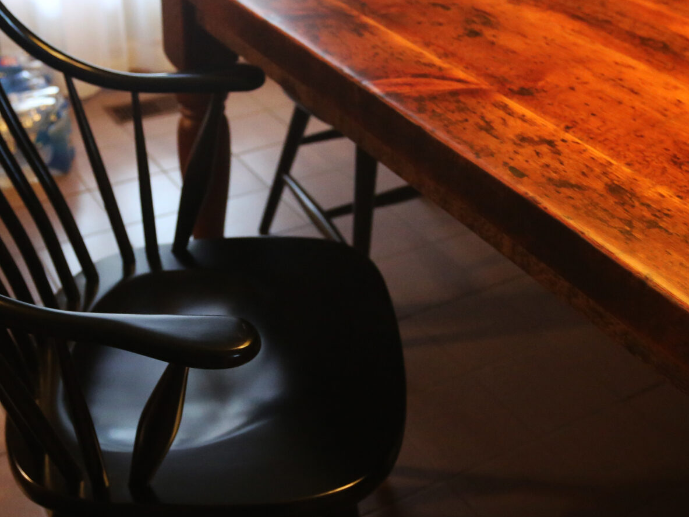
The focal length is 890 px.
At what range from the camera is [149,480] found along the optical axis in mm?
814

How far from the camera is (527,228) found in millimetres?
705

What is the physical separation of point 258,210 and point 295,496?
144 cm

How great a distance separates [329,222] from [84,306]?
77 cm

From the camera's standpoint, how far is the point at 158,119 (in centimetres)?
267

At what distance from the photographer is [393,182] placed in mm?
2484

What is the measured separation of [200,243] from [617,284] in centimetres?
71

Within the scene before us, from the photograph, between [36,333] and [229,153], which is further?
[229,153]

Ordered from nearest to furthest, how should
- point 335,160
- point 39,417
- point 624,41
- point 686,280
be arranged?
point 686,280 → point 39,417 → point 624,41 → point 335,160

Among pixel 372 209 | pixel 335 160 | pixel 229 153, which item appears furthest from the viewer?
pixel 335 160

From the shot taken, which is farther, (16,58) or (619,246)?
(16,58)

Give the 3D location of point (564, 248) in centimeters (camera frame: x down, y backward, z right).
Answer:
(-1, -67, 16)

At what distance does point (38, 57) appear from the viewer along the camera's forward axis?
1.13 meters

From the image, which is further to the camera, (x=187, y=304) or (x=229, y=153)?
(x=229, y=153)

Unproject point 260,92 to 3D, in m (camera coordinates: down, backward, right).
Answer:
(-0.53, -2.84, -0.27)

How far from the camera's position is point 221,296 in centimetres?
112

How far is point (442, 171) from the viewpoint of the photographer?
0.78 meters

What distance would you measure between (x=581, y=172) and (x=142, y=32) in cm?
230

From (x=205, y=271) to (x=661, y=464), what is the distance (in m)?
0.90

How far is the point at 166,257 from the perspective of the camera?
1.19 m

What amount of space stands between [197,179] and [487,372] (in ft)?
2.72

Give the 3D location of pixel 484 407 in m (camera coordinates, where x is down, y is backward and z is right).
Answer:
(0.28, -1.67, 0.26)

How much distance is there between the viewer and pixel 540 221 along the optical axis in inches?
27.2
